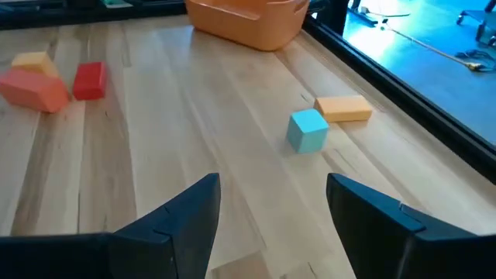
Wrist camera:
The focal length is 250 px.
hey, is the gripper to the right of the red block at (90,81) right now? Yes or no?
Yes
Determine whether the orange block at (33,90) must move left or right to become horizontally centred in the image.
Right
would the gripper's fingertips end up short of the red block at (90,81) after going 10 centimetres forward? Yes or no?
Yes
